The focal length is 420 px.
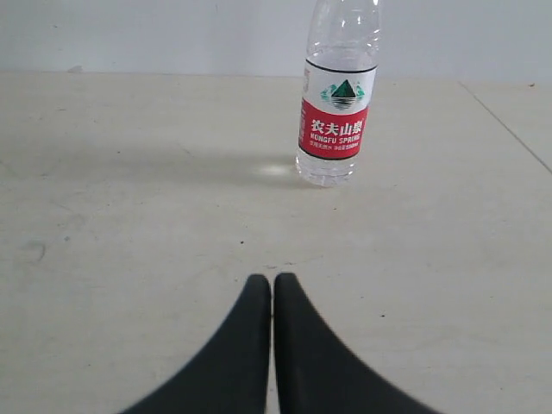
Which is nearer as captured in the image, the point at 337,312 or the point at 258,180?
the point at 337,312

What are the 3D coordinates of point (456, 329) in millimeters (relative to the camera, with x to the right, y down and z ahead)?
(131, 101, 309)

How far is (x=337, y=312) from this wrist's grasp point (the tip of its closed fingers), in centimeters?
20.9

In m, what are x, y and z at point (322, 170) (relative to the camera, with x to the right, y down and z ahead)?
(0.047, -0.020, 0.422)

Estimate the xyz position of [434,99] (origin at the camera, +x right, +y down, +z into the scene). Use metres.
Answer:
(0.233, -0.132, 0.625)

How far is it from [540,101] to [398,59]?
0.215 meters

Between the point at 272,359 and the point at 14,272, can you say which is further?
the point at 14,272

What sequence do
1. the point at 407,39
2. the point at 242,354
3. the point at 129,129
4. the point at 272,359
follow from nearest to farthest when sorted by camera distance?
1. the point at 242,354
2. the point at 272,359
3. the point at 129,129
4. the point at 407,39

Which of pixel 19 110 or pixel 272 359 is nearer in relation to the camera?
pixel 272 359

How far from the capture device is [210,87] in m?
0.621

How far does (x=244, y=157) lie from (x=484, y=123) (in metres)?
0.330

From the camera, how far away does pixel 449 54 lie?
25.67 inches

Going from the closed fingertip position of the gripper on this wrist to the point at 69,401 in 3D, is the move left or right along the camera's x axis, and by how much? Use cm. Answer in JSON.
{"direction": "left", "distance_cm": 12.5}

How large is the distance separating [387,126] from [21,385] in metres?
0.465

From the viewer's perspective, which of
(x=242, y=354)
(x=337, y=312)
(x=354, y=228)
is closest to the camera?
(x=242, y=354)

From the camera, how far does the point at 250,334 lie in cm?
8.4

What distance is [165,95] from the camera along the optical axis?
1.950ft

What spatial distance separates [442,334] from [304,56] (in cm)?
46.1

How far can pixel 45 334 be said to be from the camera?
29.3 cm

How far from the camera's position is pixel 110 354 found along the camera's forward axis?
0.283 m

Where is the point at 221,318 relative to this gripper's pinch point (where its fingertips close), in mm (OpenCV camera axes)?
(-40, 59, 187)

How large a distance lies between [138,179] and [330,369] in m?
0.396

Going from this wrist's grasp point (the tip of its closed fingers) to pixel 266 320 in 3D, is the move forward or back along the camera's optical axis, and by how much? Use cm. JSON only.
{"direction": "back", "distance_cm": 2.9}

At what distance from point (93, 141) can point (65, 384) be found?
11.67 inches

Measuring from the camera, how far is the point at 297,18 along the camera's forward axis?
0.608 meters

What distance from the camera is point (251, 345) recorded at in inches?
3.15

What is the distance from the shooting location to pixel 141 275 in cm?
33.7
